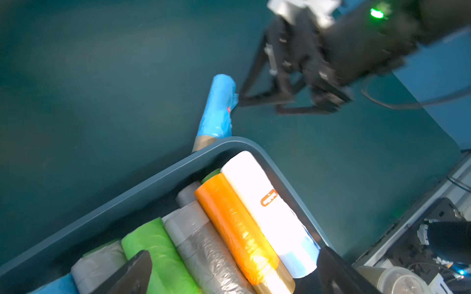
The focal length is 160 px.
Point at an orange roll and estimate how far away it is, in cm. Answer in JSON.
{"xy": [262, 267], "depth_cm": 17.5}
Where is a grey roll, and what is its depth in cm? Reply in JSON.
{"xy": [202, 248], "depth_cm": 17.0}
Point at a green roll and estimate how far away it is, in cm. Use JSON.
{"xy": [172, 280], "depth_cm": 15.8}
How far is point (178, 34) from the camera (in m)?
0.357
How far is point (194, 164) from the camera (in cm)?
21.9
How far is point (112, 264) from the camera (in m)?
0.158
